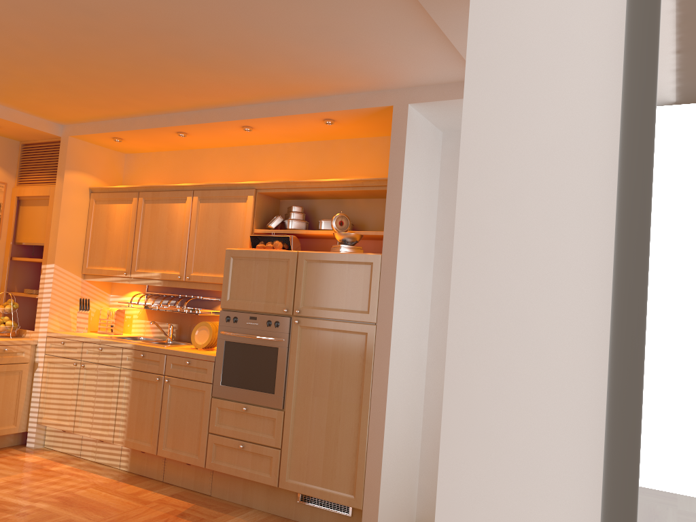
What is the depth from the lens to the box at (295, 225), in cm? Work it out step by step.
Opposite edges: (282, 223), (308, 224)
Real size across the line of sight ≈ 19.7 cm
Size in pixels = √((308 - 282)² + (224 - 223)²) = 26 px
Focal length ≈ 600 px
Distance from the camera = focal length × real size / size in pixels = 600 × 19.7 / 26 = 454.6 cm
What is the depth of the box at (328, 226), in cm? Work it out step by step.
Opposite edges: (318, 224), (353, 225)
Real size across the line of sight ≈ 24.7 cm
Size in pixels = √((353 - 318)² + (225 - 224)²) = 35 px
Distance from the camera = focal length × real size / size in pixels = 600 × 24.7 / 35 = 423.4 cm
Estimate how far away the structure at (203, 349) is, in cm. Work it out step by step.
Opposite edges: (194, 349), (216, 348)
Real size across the line of sight ≈ 16.9 cm
Size in pixels = √((216 - 194)² + (349 - 348)²) = 22 px
Distance from the camera = focal length × real size / size in pixels = 600 × 16.9 / 22 = 460.9 cm
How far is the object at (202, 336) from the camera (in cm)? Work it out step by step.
Opposite edges: (203, 321), (203, 348)
Real size across the line of sight ≈ 20.0 cm
Size in pixels = 348 - 321 = 27 px
Distance from the camera = focal length × real size / size in pixels = 600 × 20.0 / 27 = 444.4 cm
